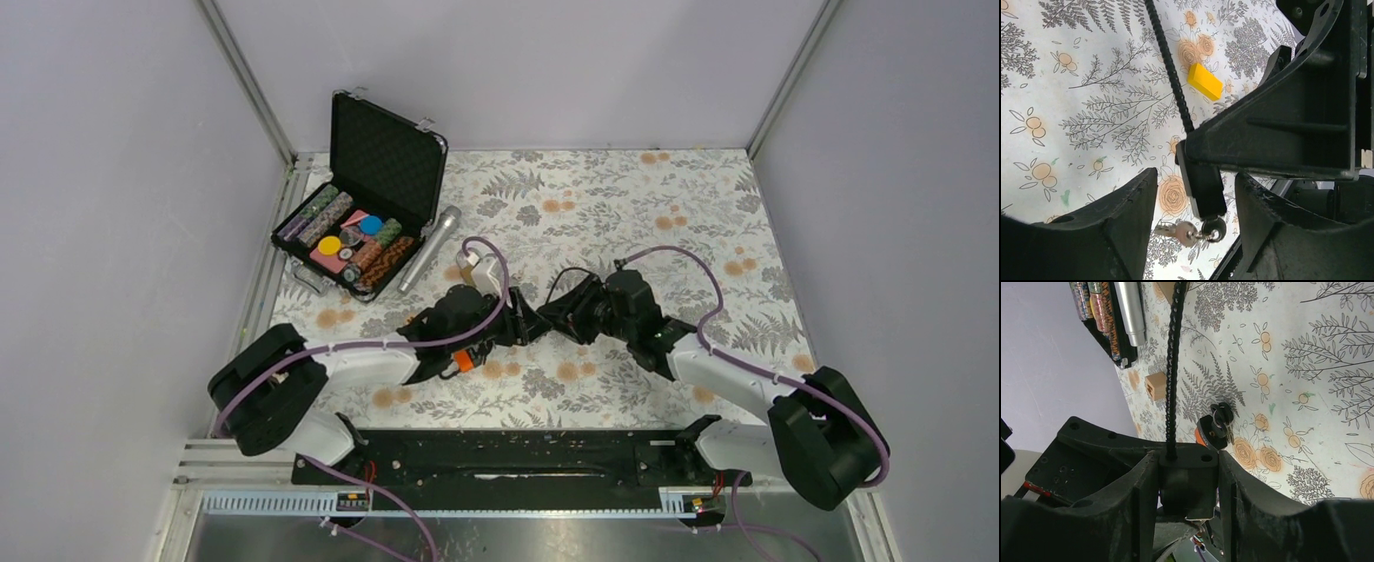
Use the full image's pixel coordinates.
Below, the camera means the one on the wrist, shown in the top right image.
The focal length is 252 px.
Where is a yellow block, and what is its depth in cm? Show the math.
Location: (1205, 80)
Edges: (1189, 69), (1221, 93)
Apparent span = √((1221 - 1189)² + (93 - 69)²) = 40 px
True span ≈ 5.3 cm
Distance = focal length · true span / apparent span = 252 · 5.3 / 40 = 33.4 cm
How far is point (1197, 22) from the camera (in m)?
0.336
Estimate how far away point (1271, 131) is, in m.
0.128
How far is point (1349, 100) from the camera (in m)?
0.123
